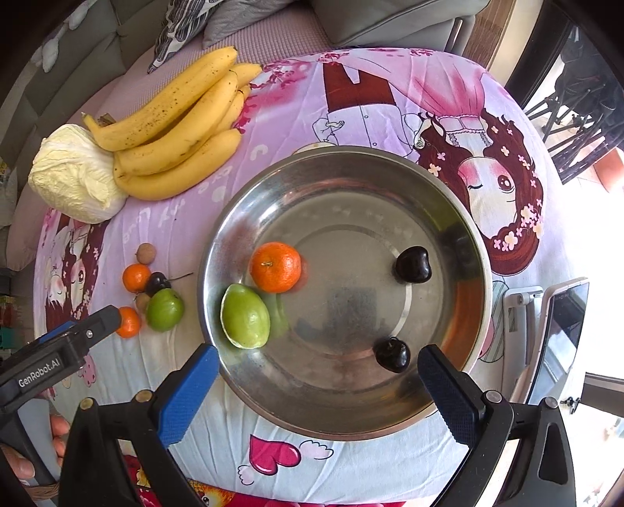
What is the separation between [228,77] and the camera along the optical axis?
0.572ft

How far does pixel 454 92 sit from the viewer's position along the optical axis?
201mm

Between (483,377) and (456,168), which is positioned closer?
(483,377)

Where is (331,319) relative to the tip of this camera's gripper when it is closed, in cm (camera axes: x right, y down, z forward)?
(1.1, 0.1, 6.6)

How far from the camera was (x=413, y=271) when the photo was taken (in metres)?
0.171

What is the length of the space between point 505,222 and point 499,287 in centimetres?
6.5

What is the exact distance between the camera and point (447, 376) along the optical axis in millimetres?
76

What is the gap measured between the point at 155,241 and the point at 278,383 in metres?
0.208

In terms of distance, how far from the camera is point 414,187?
0.582 ft

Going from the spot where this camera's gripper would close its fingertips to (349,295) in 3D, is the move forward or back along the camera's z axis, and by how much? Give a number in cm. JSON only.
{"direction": "forward", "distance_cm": 6.7}

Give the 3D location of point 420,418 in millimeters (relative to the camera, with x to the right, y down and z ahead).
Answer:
(78, 108, 144)

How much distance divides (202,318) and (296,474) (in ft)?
0.575

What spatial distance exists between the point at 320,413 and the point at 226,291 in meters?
0.127

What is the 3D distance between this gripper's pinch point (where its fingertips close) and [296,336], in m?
0.072

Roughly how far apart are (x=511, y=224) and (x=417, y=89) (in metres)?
0.195

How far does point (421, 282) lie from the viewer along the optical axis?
174 mm

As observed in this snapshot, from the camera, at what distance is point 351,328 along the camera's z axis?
19.2 centimetres

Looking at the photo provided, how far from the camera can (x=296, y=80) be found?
23.9 cm

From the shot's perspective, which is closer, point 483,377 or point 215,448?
point 483,377

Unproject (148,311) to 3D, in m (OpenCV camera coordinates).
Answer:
(-0.166, 0.037, 0.193)

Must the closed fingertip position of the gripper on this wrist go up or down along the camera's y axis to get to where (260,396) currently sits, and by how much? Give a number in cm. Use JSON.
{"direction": "down", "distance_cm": 6.2}

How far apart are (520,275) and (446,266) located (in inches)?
3.59

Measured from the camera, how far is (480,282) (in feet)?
0.504

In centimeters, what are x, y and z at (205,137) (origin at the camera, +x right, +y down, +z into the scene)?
(-11.4, -14.1, 20.0)
